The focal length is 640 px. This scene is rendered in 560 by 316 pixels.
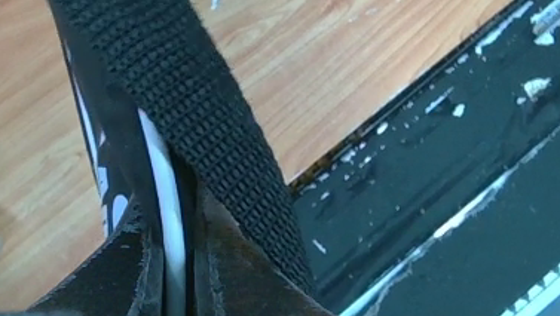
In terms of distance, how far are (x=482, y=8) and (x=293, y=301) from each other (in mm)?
314

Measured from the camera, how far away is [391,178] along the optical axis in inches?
13.95

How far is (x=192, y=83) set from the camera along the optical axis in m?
0.11

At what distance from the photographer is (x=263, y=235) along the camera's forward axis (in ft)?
0.38

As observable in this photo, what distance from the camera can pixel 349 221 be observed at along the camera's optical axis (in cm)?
35.0

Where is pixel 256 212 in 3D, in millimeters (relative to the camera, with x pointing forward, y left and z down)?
(115, 5, 10)

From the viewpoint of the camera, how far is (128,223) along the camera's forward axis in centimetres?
11.4

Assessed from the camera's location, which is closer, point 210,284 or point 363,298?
point 210,284

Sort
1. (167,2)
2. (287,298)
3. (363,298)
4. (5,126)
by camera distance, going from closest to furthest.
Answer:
(287,298) → (167,2) → (5,126) → (363,298)

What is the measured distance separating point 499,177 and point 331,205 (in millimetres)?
91

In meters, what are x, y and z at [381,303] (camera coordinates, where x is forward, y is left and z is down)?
(0.349, -0.051, 0.075)

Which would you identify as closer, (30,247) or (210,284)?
(210,284)

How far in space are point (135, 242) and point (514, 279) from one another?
0.983ft

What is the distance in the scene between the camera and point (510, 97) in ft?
1.20

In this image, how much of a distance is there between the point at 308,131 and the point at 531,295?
0.15 metres

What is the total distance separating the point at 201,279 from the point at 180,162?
0.091 feet

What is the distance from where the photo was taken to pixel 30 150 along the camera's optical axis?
0.32 m

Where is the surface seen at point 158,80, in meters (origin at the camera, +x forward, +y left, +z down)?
(0.109, 0.021, -0.013)

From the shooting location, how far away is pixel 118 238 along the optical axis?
0.10 meters

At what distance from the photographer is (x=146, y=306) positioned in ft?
0.27

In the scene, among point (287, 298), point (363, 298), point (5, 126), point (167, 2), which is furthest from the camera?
point (363, 298)

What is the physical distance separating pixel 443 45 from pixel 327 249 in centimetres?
12.7

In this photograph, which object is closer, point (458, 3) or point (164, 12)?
point (164, 12)
